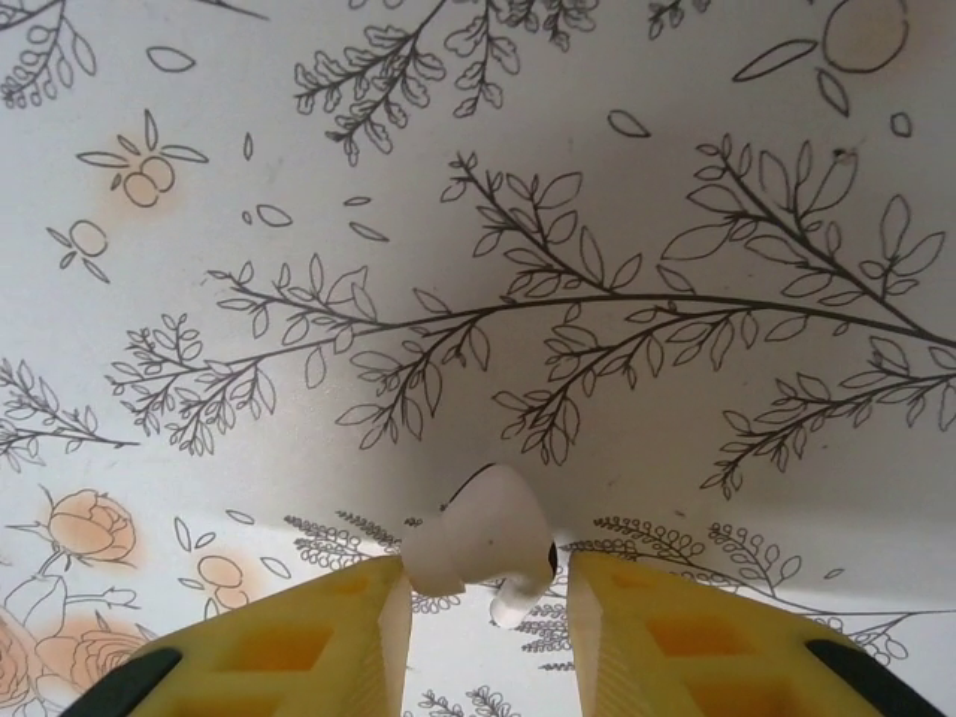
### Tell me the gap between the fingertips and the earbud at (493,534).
0.8 centimetres

